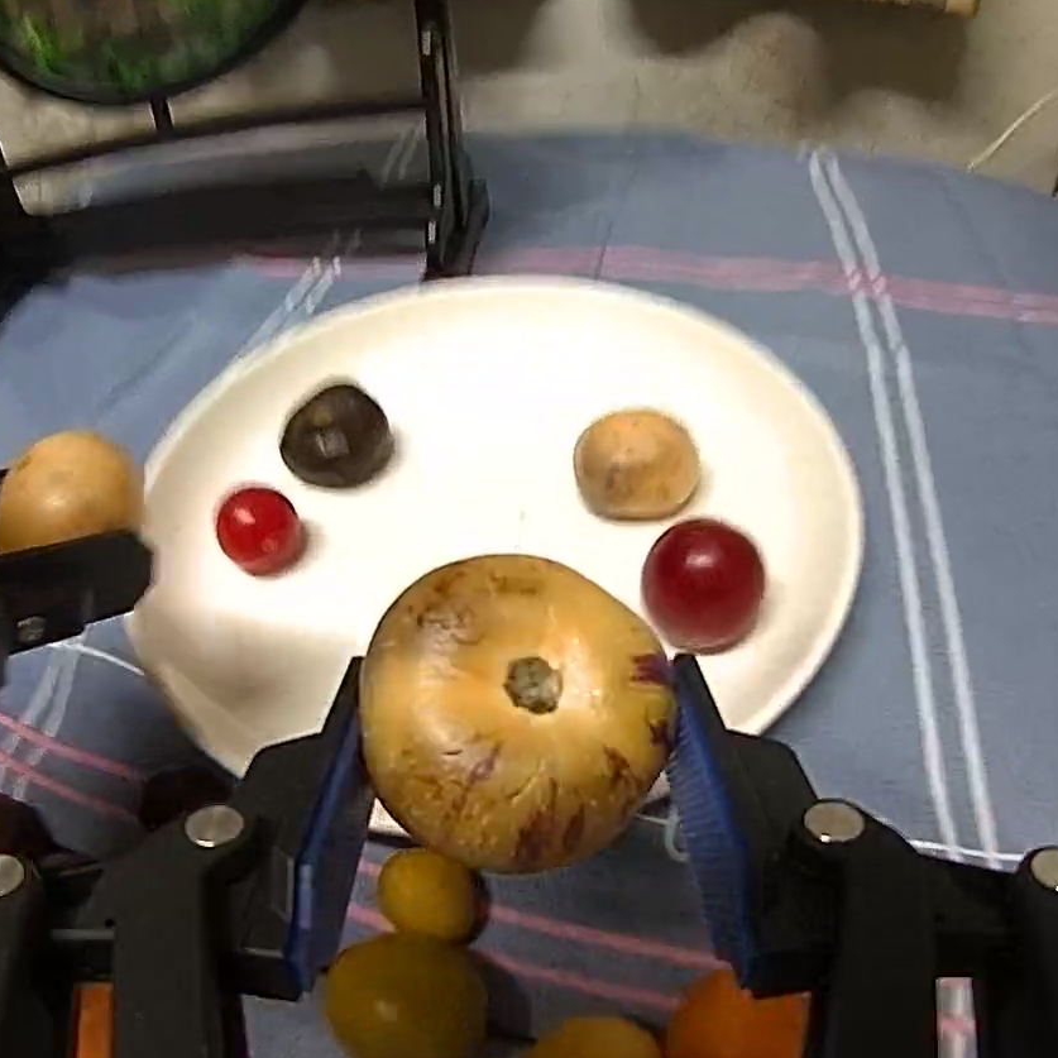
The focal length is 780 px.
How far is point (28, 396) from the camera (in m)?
0.372
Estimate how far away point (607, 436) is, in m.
0.272
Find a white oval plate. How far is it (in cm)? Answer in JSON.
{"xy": [486, 377], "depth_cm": 33.7}
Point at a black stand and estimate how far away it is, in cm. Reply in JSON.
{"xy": [15, 250], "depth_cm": 45.2}
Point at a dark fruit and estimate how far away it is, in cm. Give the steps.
Position in the image: (338, 434)
Edges: (295, 475), (379, 407)
Size in pixels = √((379 − 295)² + (475 − 407)²) = 108 px
Real size ≈ 4.2 cm
Distance = focal length × real size ÷ size in pixels = 780 × 4.2 ÷ 108 = 30.3 cm
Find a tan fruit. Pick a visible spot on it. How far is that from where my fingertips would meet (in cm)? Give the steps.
Where the fingertips would meet: at (534, 694), depth ≈ 12.9 cm
Tan fruit: at (513, 702), depth ≈ 9.7 cm
Forward = object depth − fingertip depth = 9.7 − 12.9 = -3.2 cm
Right of the fingertips ≈ -0.3 cm
Down from the fingertips ≈ -0.8 cm
Total distance = √(forward² + right² + down²) = √((-3.2)² + (-0.3)² + (-0.8)²) = 3.3 cm
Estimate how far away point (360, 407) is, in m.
0.299
